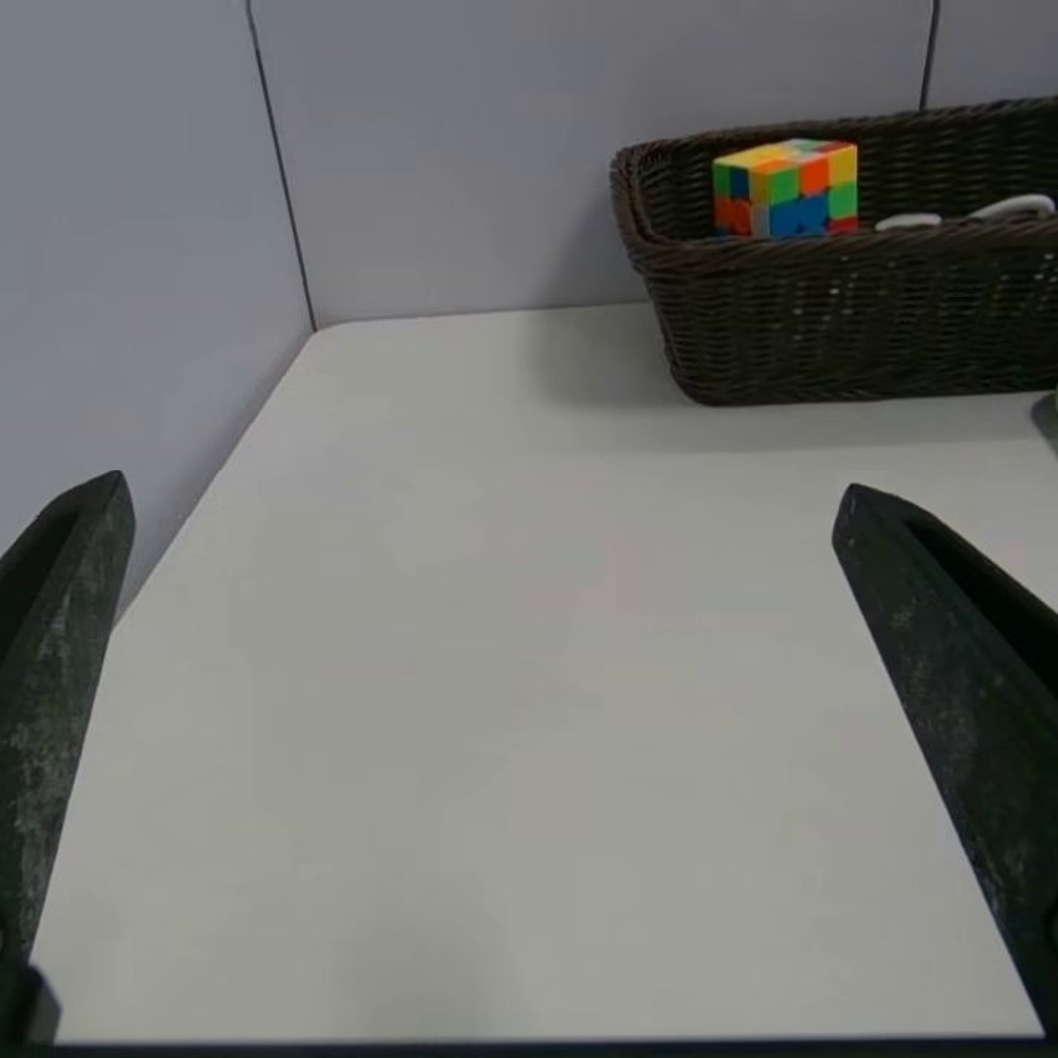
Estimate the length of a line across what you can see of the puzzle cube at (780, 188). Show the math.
Physical size ≈ 7.5 cm
Edges: (713, 188), (857, 188)
Apparent size = 857 - 713 = 144 px
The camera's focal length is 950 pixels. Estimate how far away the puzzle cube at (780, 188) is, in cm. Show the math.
Depth = focal length * physical size / apparent size = 950 * 7.5 / 144 = 49.5 cm
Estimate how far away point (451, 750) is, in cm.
33.2
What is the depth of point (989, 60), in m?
0.53
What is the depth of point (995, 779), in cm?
9.1
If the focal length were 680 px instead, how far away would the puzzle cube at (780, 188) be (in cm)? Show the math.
Depth = focal length * physical size / apparent size = 680 * 7.5 / 144 = 35.4 cm
